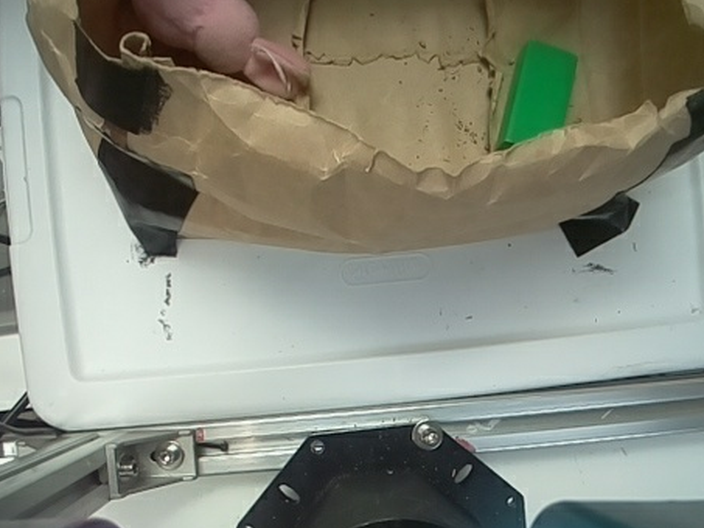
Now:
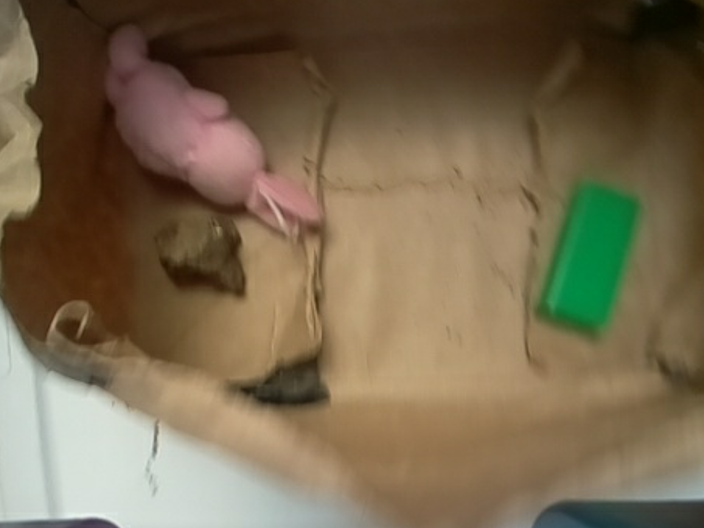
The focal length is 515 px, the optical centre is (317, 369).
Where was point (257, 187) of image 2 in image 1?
[255, 49]
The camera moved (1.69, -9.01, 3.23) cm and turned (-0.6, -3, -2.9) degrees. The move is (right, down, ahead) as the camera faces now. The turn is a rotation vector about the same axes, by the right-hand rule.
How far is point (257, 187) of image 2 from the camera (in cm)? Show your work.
Same point in image 1: (255, 49)
Lens distortion: too large to triangulate
Estimated depth ≈ 24.1 cm
